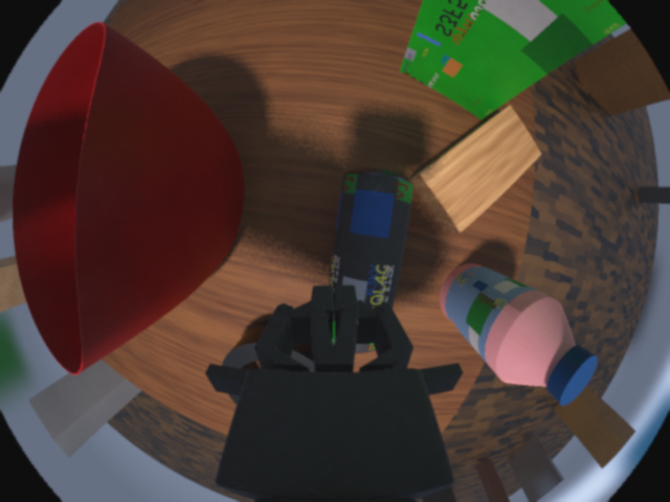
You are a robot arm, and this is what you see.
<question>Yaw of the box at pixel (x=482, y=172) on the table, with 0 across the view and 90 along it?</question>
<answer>39 deg.</answer>
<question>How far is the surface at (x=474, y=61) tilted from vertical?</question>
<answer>0 deg.</answer>
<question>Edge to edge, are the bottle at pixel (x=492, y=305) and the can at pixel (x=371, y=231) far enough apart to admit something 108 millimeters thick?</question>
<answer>No.</answer>
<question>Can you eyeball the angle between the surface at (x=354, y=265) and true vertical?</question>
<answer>67 deg.</answer>
